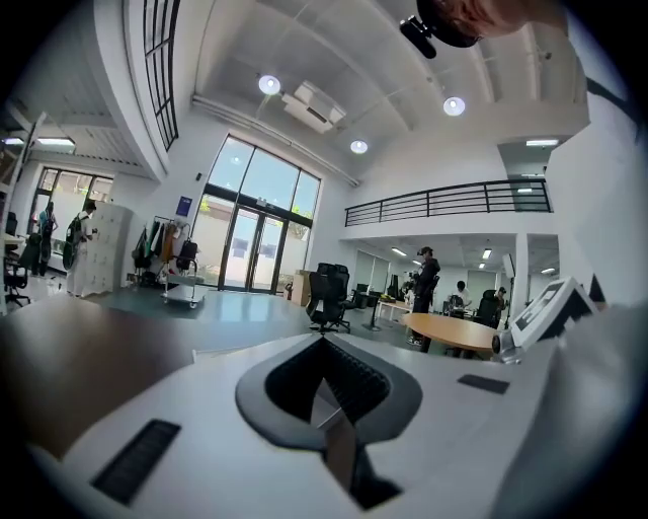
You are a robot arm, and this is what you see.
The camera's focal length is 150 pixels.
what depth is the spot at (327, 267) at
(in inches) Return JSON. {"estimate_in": 80.9}
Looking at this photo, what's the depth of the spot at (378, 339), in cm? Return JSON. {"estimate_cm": 262.5}
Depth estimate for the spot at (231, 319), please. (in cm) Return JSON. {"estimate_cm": 214.0}
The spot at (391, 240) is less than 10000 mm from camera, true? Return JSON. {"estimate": true}
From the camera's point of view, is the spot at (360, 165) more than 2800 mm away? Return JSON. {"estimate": true}
